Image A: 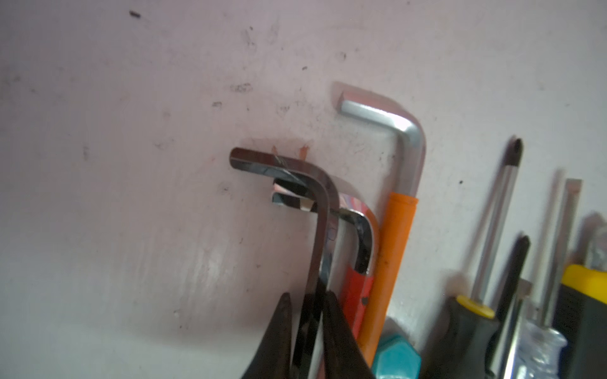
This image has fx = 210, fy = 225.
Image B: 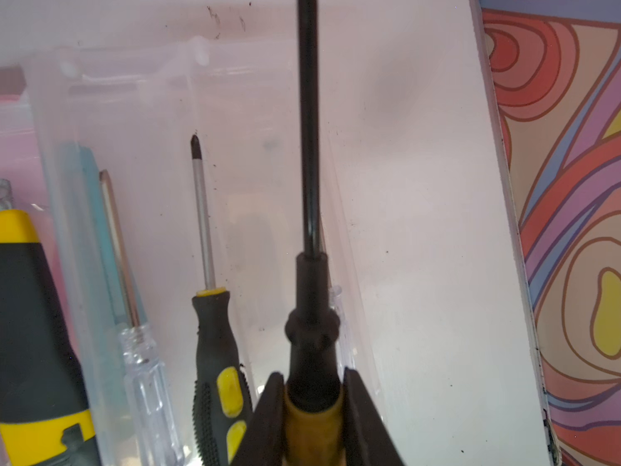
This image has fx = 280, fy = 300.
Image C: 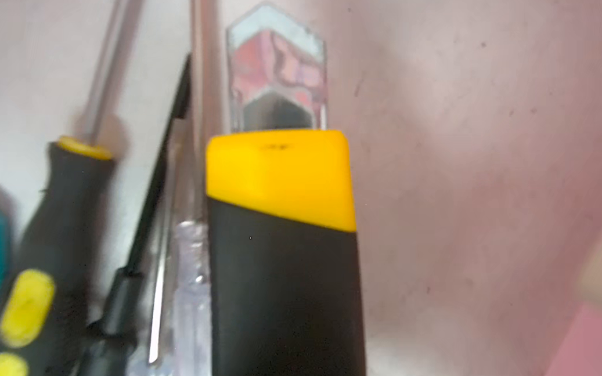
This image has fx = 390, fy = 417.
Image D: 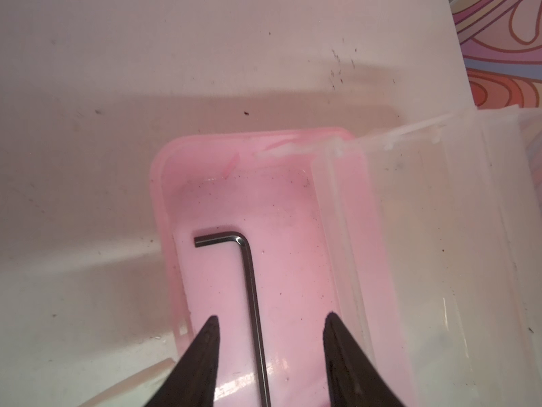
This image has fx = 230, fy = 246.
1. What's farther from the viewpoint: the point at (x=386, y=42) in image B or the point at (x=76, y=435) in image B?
The point at (x=386, y=42) in image B.
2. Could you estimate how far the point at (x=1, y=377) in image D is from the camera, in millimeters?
~139 mm.
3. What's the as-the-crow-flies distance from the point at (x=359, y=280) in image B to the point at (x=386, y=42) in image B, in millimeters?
~246 mm.
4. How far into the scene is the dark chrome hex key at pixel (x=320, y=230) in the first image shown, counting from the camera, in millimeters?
~83 mm.
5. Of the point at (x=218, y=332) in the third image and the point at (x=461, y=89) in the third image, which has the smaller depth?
The point at (x=218, y=332) in the third image.
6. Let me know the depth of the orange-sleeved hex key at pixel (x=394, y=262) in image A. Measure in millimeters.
~90 mm.
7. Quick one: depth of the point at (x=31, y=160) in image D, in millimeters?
~154 mm.
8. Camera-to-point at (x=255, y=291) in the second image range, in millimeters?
~262 mm.
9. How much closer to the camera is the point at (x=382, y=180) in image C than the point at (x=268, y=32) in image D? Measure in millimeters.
126 mm.
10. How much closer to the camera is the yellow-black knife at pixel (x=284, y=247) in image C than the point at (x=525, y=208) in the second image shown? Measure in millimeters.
303 mm.
